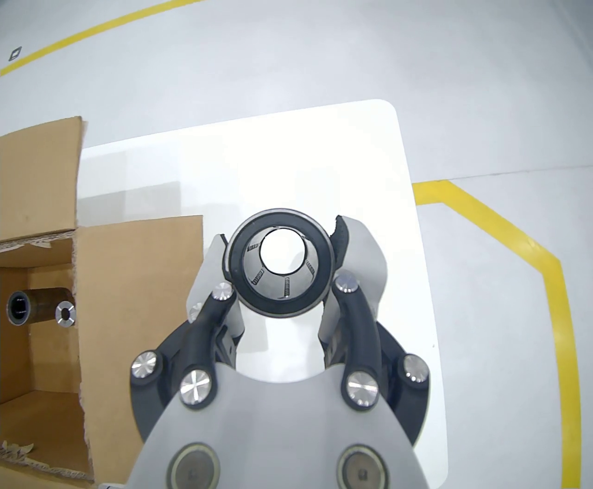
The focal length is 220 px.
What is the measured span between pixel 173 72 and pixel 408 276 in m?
1.541

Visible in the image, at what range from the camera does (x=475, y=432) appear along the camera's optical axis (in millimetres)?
741

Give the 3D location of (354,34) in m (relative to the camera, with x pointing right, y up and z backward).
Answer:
(0.365, 1.067, -1.101)

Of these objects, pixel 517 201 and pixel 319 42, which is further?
pixel 319 42

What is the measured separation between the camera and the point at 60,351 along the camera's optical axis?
1.120 feet

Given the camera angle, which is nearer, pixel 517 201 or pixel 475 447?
pixel 475 447

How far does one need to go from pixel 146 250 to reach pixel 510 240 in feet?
4.124

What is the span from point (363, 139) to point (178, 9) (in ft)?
5.771

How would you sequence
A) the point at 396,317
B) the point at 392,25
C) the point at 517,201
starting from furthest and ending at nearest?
the point at 392,25
the point at 517,201
the point at 396,317

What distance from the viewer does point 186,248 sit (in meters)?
0.192

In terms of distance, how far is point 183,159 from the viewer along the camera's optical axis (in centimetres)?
38.1

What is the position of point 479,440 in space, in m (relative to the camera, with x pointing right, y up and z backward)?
(0.749, -0.793, -0.733)

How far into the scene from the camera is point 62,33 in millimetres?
1384

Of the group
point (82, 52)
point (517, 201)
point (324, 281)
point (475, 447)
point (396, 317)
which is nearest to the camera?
point (324, 281)

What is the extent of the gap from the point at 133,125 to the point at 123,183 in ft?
3.510

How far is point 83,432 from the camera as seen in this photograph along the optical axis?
0.231 m

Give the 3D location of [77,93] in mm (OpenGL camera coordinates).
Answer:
(-1277, 867, -1255)

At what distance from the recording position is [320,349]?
314mm

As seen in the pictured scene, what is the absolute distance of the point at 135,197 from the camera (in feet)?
1.247

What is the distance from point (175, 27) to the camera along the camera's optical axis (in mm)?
1253

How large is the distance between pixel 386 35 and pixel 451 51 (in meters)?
0.344

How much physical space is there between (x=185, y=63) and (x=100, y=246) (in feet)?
4.773
